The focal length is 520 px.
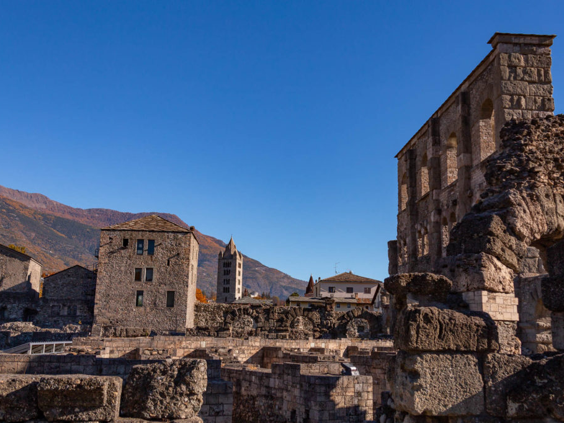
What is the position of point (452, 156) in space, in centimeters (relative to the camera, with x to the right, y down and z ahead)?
(862, -277, 2581)

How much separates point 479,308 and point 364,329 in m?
23.8

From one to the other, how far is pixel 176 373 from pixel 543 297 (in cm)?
452

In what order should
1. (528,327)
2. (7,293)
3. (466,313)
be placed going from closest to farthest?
(466,313) < (528,327) < (7,293)

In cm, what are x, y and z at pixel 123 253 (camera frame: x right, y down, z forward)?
(-1025, 276, 3367)

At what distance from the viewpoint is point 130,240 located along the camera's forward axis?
3387 centimetres

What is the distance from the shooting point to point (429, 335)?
224 inches

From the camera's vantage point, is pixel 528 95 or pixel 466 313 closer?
pixel 466 313

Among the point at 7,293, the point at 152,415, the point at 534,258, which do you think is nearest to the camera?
the point at 152,415

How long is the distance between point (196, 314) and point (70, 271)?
46.4 ft

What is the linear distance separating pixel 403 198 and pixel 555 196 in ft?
78.3

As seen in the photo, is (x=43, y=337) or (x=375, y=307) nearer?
(x=43, y=337)

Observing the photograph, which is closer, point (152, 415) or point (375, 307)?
point (152, 415)

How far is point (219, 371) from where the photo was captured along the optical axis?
9.02m

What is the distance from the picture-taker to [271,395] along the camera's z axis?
35.1 feet

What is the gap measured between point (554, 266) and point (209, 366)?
5.82 m

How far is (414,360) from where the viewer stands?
18.6 feet

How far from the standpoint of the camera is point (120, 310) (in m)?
32.9

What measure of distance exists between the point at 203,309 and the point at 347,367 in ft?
82.1

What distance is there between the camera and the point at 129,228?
34160 millimetres

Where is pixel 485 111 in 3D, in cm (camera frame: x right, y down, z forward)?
(871, -429, 2182)

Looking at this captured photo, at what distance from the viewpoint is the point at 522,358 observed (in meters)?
5.70

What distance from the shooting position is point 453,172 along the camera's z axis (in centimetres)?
2543
